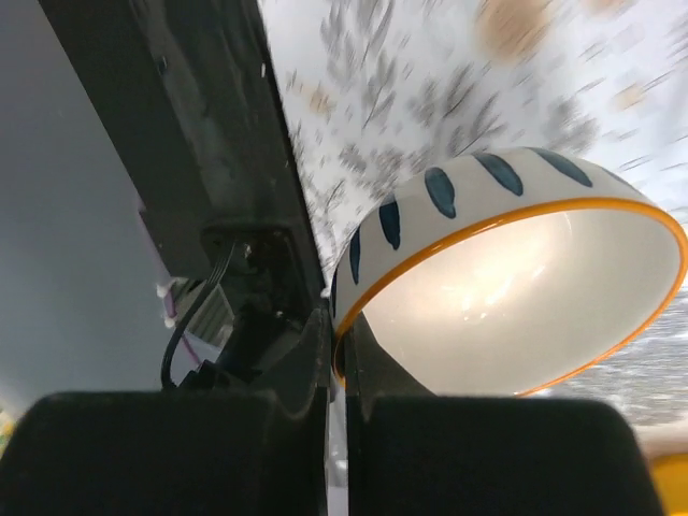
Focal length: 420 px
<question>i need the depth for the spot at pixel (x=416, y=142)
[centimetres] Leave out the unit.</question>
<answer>22.7</answer>
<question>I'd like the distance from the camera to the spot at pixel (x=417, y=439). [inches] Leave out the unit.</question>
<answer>1.2</answer>
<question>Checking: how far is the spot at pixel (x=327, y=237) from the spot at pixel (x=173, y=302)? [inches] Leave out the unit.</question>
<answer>6.8</answer>
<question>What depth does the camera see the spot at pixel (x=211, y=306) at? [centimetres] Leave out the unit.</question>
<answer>36.2</answer>
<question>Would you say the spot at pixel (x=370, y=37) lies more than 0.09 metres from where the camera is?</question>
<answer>yes</answer>
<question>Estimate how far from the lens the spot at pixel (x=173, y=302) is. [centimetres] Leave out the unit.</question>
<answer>37.1</answer>
